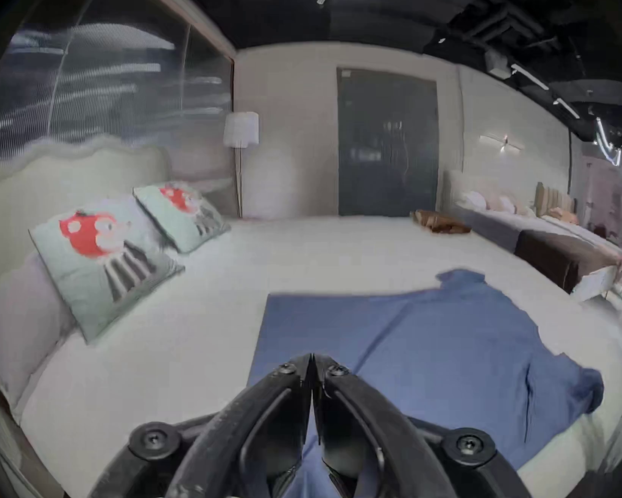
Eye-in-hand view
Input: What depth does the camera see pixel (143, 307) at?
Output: 44.3 centimetres or so.
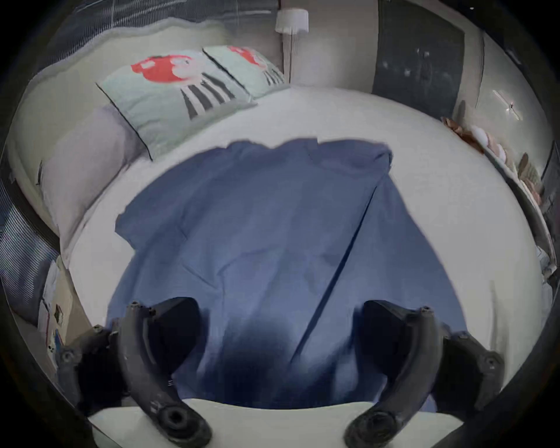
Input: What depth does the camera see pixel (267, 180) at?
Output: 17.9 centimetres or so.
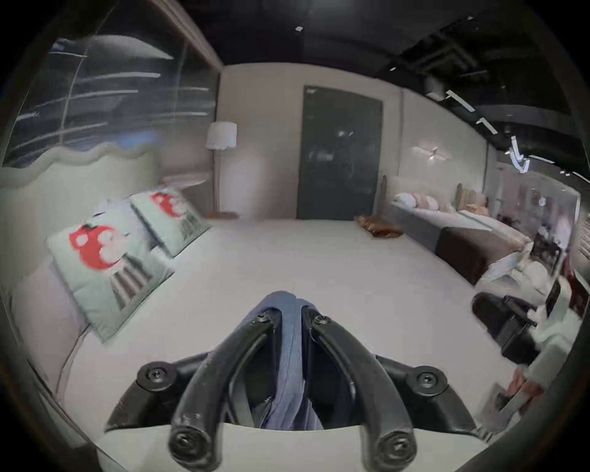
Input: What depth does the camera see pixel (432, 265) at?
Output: 76.1 centimetres or so.
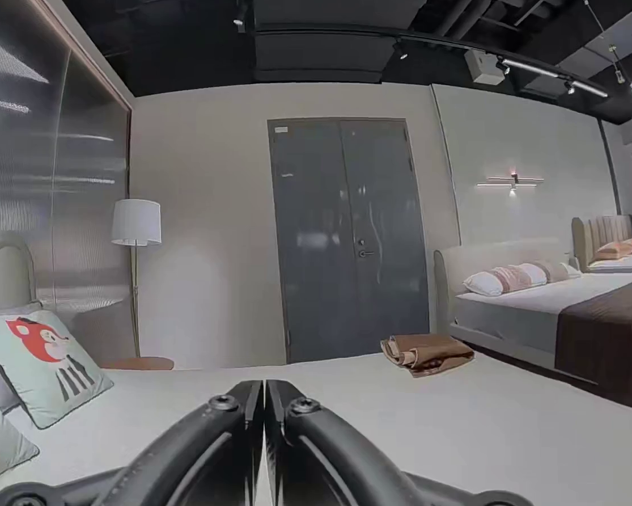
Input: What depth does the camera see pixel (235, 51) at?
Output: 292.0 centimetres or so.
